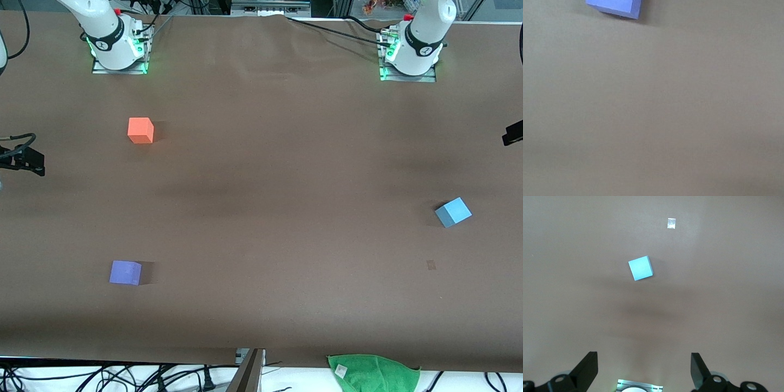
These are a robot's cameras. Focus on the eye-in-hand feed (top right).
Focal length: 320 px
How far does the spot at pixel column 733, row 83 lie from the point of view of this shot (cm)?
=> 47.8 centimeters
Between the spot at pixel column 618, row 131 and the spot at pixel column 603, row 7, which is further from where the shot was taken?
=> the spot at pixel column 618, row 131
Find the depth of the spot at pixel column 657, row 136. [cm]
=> 50.0 centimeters
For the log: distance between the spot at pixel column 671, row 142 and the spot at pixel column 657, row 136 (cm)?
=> 2.4 centimeters
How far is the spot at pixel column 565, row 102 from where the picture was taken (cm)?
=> 51.0 centimeters
